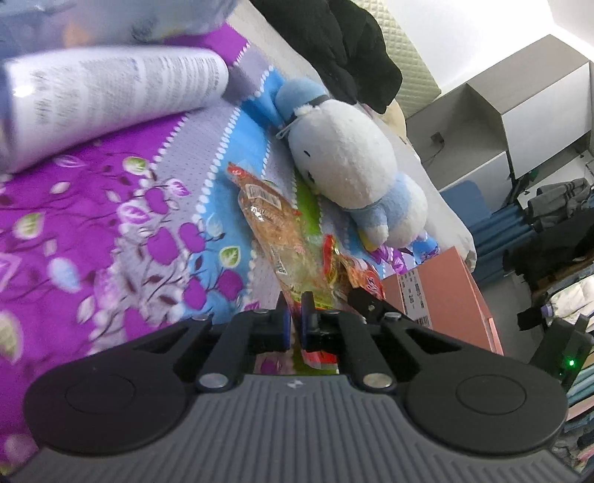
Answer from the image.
Along the viewing direction, how far away is pixel <505, 83>?
1324 mm
The pink box @ <446, 290> — depth?
285 mm
Depth check: is pixel <383, 106> in front of pixel <435, 179> from the camera's point of view? Yes or no?
yes
Estimate the distance between the camera and pixel <149, 134>.
175 mm
